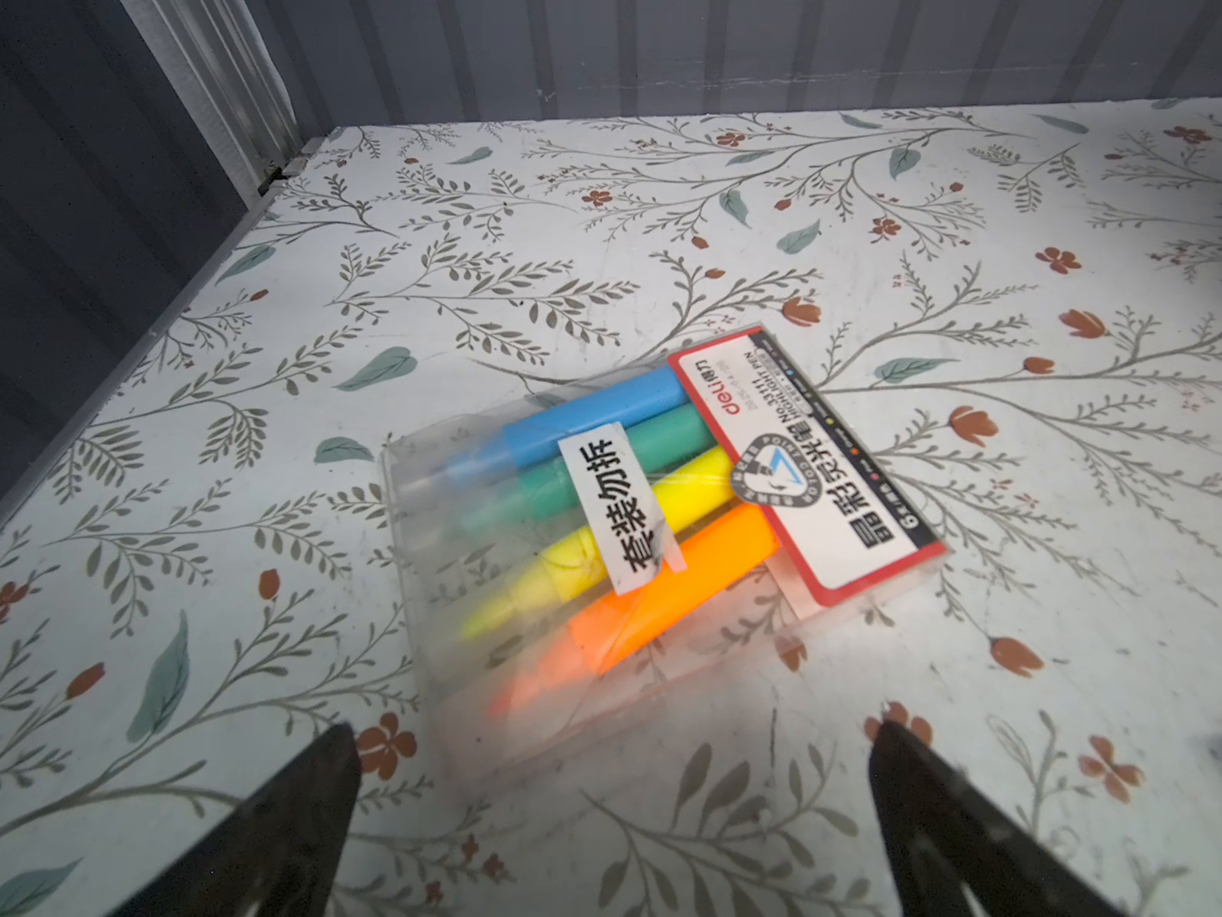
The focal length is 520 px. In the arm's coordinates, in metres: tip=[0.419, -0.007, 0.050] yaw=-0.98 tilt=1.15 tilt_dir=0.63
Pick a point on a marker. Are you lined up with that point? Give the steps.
Marker: at (620, 622)
Going straight down, the gripper lands at: (622, 792)
Error right in the picture: about 0.001 m
Error up in the picture: about 0.033 m
Picture right, in the arm's axes = (cos(yaw), sin(yaw)) = (cos(-0.98), sin(-0.98)) = (0.557, -0.830)
Picture up, in the arm's axes = (-sin(yaw), cos(yaw)) = (0.830, 0.557)
Move = error right * picture right + error up * picture up = 0.001 * (0.557, -0.830) + 0.033 * (0.830, 0.557) = (0.028, 0.018) m
Target = tip + move = (0.419, -0.007) + (0.028, 0.018) = (0.447, 0.011) m
Length of the move = sqrt(0.028^2 + 0.018^2) = 0.033 m
Lined up (within 0.02 m)? 0.033 >= 0.02, so no
